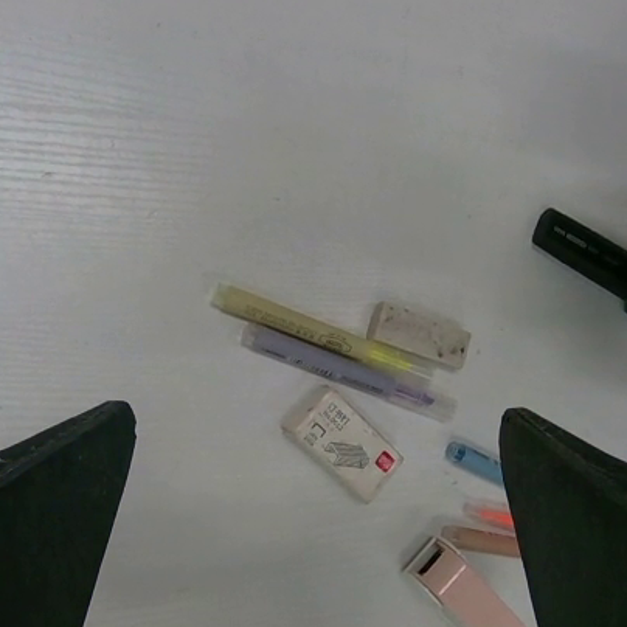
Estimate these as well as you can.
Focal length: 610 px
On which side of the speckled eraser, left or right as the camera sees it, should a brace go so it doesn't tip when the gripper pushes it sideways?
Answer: right
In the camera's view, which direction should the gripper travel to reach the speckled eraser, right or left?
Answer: right
